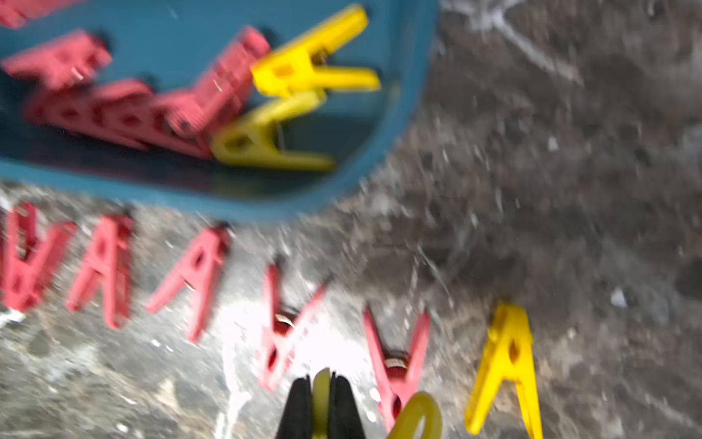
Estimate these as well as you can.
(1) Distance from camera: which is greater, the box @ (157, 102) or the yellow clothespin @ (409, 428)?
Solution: The box.
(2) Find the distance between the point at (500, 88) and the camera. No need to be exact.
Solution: Approx. 0.15 m.
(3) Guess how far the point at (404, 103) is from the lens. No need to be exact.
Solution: Approx. 0.09 m.
